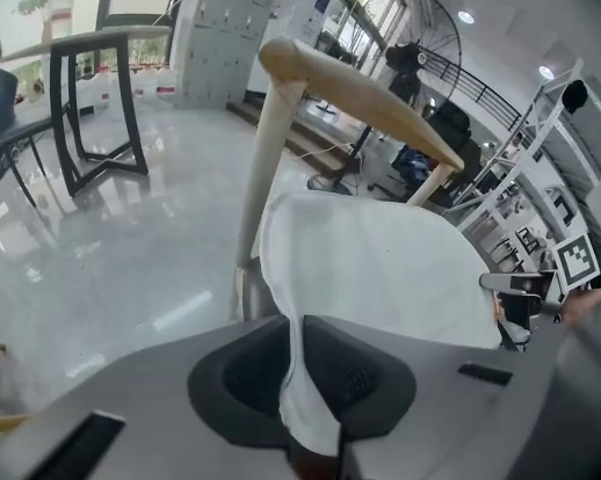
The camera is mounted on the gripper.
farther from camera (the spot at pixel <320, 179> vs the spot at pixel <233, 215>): spot at pixel <320, 179>
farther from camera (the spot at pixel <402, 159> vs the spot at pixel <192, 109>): spot at pixel <192, 109>
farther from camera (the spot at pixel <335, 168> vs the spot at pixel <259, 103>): spot at pixel <259, 103>
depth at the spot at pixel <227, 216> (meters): 0.88
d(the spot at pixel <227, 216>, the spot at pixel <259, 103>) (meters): 2.16
